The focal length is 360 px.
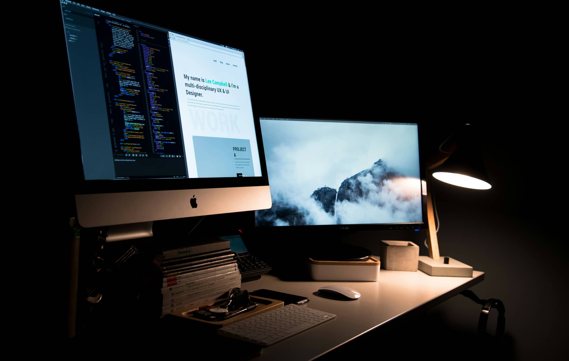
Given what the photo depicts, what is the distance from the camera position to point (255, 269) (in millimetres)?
1040

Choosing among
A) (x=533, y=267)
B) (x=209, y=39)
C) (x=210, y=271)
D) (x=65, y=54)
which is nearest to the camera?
(x=65, y=54)

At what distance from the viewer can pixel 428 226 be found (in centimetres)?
143

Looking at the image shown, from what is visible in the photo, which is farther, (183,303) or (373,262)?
(373,262)

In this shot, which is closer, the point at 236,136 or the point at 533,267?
the point at 236,136

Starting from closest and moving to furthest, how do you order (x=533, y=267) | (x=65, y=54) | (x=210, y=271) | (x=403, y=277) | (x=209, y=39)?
(x=65, y=54) < (x=210, y=271) < (x=209, y=39) < (x=403, y=277) < (x=533, y=267)

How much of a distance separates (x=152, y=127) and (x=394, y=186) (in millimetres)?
927

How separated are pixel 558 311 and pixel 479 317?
528 mm

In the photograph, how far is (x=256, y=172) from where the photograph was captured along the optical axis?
102 cm

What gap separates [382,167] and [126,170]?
3.06ft

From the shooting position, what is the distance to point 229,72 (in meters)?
1.01

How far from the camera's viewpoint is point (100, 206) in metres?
0.68

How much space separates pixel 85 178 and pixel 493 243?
1621 millimetres

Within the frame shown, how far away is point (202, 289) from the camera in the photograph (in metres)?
0.78

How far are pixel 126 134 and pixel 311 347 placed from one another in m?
0.56

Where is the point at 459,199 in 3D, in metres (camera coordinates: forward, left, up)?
(1.67, -0.82, -0.09)

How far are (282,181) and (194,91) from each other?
470 mm

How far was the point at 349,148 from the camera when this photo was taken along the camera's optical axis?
1.33m

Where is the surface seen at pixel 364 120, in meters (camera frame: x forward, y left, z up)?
(1.35, -0.30, 0.23)

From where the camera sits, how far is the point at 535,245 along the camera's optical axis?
1507mm

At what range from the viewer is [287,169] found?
126 cm

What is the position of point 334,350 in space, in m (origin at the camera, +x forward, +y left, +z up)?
(0.61, -0.09, -0.29)
